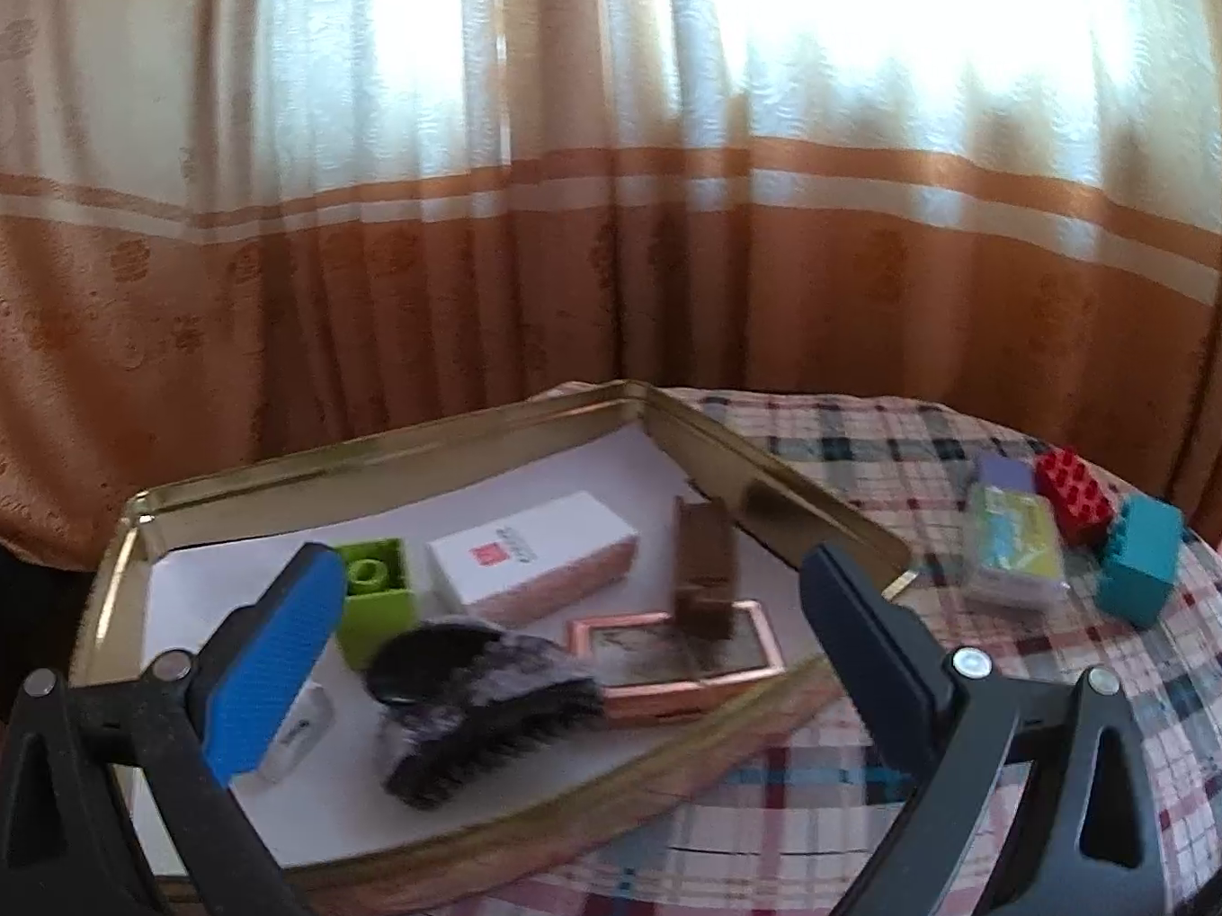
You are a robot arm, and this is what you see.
Would the part of the gold metal tray at (353, 479) be in the half of this photo touching the neighbouring image if the neighbour went on the right?
A: yes B: no

B

If arms enter from the left and right edges of the photo and the nearer arm always does the grasp, should the left arm take the gold metal tray at (353, 479)?
A: yes B: no

A

